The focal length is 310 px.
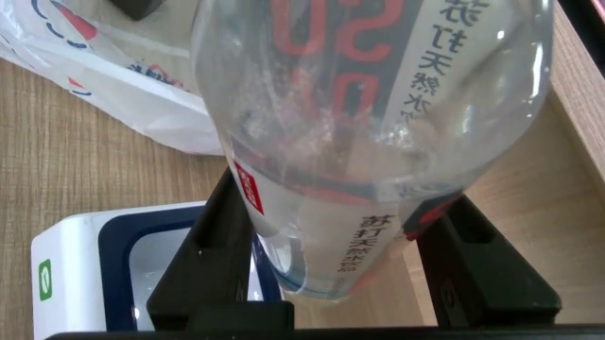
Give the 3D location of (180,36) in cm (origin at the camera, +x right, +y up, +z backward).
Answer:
(-11.6, 12.5, -29.1)

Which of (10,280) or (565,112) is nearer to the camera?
(10,280)

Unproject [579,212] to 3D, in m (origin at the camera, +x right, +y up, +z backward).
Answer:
(0.260, -0.042, -0.284)

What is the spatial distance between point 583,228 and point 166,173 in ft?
1.217

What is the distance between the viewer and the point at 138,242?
0.462 feet

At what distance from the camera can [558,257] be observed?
31.1 cm

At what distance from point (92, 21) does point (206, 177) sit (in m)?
0.147

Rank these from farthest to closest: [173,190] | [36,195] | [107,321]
[173,190]
[36,195]
[107,321]

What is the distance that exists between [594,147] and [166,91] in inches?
11.81

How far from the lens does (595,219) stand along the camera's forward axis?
0.893 ft

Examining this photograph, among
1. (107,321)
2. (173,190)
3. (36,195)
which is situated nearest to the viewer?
(107,321)

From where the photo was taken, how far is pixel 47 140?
0.177 metres

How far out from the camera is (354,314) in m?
0.330

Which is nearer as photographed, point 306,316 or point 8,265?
point 8,265

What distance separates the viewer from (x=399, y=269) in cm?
44.1

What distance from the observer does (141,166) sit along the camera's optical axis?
0.217 metres

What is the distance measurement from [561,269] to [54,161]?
1.453 ft

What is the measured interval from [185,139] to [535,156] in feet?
1.119

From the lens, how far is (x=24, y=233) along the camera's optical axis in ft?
0.509

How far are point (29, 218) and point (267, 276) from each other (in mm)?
130

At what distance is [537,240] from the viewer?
0.330 metres

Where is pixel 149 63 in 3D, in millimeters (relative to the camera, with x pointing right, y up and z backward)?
(-128, 88, -257)

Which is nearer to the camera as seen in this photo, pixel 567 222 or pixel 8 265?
pixel 8 265
